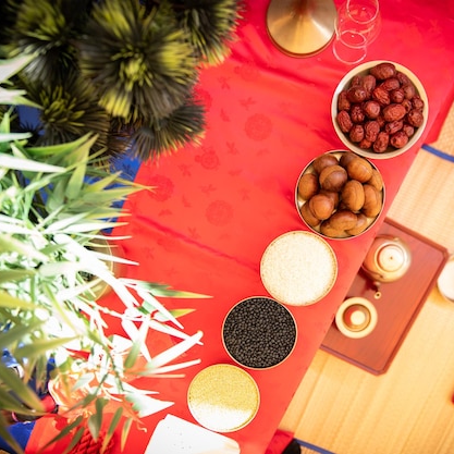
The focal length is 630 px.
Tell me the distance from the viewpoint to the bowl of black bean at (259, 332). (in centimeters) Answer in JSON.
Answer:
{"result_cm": 133.7}
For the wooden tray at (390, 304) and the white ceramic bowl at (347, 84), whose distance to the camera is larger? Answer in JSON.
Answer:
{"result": "wooden tray"}
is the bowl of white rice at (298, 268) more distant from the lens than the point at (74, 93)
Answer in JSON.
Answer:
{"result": true}
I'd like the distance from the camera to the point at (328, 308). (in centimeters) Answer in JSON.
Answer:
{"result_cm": 136.8}
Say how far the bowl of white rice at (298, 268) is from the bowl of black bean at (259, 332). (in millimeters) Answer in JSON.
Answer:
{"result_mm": 159}
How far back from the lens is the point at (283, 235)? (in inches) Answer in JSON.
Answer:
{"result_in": 52.5}
